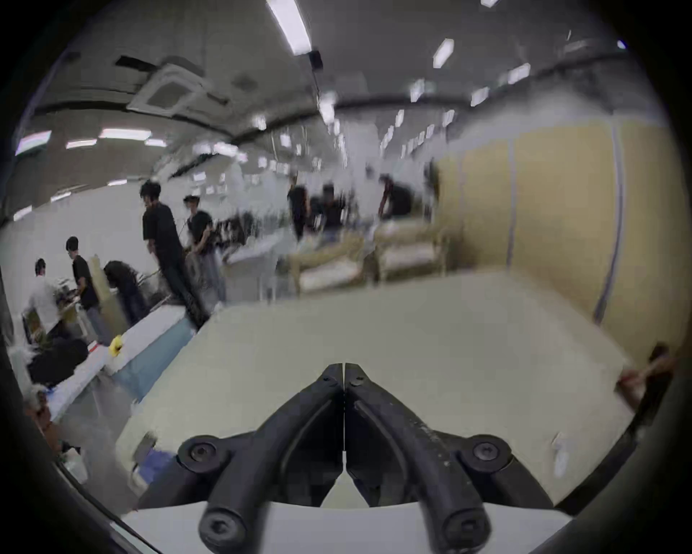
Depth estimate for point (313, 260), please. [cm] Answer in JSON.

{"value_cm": 129.1}

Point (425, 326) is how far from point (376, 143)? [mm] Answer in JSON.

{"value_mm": 6823}

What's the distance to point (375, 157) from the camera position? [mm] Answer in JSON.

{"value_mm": 5950}

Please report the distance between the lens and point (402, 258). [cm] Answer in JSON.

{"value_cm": 170.4}

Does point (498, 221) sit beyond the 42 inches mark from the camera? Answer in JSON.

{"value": true}

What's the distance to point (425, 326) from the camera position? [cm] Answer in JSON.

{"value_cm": 77.7}

